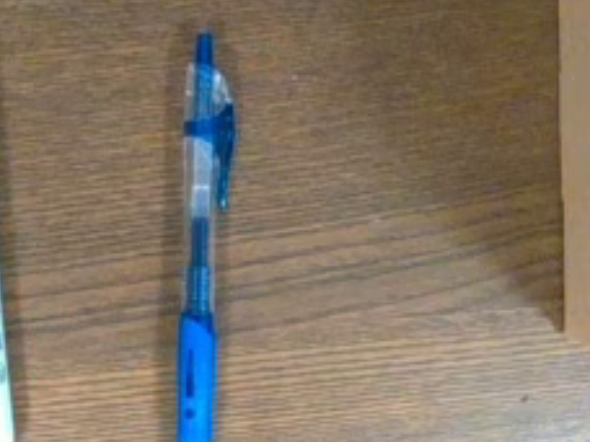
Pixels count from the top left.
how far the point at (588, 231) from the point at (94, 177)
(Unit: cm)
15.6 cm

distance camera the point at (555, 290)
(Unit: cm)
29.0 cm

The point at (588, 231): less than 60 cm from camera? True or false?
true

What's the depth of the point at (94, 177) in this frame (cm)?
26.4 cm

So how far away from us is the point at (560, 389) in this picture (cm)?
29.2 cm

